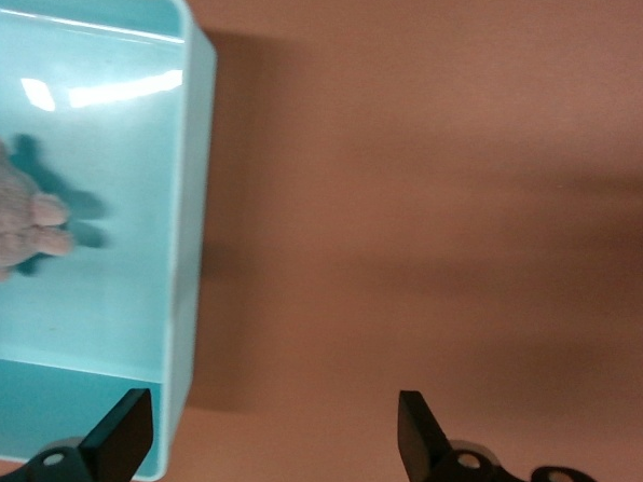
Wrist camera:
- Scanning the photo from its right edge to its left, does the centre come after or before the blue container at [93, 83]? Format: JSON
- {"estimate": "before"}
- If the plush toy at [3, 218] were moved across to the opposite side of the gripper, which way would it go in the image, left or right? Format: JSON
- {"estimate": "right"}
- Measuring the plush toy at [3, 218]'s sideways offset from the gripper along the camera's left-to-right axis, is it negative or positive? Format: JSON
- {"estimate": "negative"}
